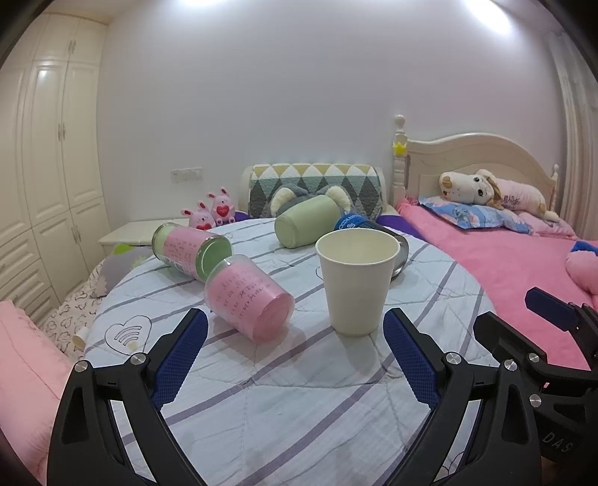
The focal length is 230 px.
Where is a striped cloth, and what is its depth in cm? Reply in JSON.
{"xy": [261, 392], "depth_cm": 14.9}
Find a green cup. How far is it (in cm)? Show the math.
Pixel: (308, 226)
Opposite edges: (277, 237), (338, 207)
Size in the image = √((338 - 277)² + (237 - 207)²) = 68 px
Real size ≈ 12.1 cm
Depth = focal length · real size / size in the image = 230 · 12.1 / 68 = 40.9 cm
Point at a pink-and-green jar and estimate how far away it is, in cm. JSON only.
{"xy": [192, 250], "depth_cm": 26.7}
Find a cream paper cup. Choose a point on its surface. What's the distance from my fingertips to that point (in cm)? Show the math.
Where the fingertips would meet: at (293, 305), depth ≈ 13.1 cm
Cream paper cup: at (356, 282), depth ≈ 17.1 cm
Ahead = object depth - fingertip depth = 17.1 - 13.1 = 4.0 cm
Right of the fingertips ≈ 4.8 cm
Down from the fingertips ≈ -0.7 cm
Straight-line distance = √(ahead² + right² + down²) = √(4.0² + 4.8² + (-0.7)²) = 6.3 cm
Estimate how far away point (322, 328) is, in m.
0.216
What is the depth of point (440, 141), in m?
1.038
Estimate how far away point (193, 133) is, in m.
1.199
